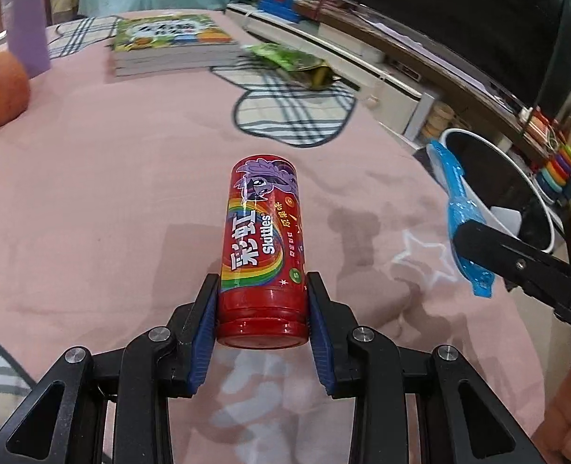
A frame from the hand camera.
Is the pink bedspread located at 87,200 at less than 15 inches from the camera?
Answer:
yes
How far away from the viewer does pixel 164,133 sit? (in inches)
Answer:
8.7
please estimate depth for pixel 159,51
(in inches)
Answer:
10.4
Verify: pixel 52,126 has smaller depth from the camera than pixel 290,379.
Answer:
no
